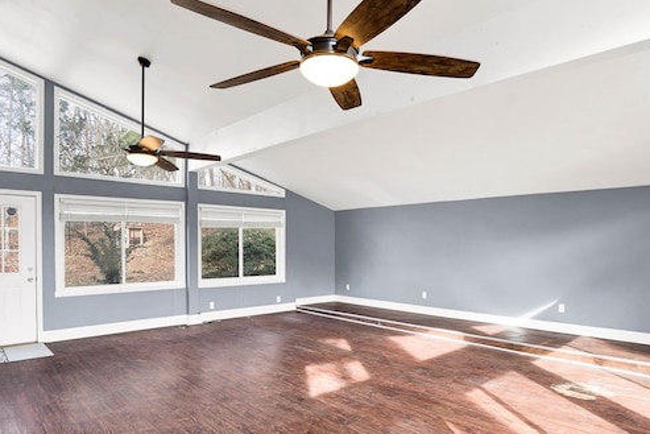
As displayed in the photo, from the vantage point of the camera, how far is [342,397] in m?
3.59

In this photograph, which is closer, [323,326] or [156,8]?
[156,8]

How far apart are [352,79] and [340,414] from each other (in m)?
2.52

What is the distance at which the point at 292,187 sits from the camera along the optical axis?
840 centimetres

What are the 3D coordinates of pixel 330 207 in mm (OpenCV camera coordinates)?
(130, -195, 9292)

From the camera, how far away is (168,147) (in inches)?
284

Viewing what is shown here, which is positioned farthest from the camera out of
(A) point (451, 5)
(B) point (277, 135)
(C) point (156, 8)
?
(B) point (277, 135)

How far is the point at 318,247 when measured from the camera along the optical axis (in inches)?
357

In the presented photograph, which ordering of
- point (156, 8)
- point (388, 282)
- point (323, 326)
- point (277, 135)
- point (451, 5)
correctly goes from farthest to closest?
point (388, 282)
point (323, 326)
point (277, 135)
point (156, 8)
point (451, 5)

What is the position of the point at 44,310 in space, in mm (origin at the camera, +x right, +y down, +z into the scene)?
(-3900, 1313, 5774)

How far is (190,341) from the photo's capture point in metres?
5.83

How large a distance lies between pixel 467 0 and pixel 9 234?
615 cm

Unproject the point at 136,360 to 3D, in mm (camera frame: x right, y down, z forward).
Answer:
(-2240, 1719, 4871)

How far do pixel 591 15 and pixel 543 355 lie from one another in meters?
3.72

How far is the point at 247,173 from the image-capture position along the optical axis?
26.4 feet

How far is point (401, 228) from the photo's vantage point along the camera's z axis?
8.04 metres

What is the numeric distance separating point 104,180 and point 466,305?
6178mm

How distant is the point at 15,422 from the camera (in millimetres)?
3186

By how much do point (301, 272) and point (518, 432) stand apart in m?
6.15

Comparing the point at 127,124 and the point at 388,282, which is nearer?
the point at 127,124

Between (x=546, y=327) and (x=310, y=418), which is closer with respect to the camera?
(x=310, y=418)

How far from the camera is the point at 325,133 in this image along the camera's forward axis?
460cm

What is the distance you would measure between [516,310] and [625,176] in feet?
8.07
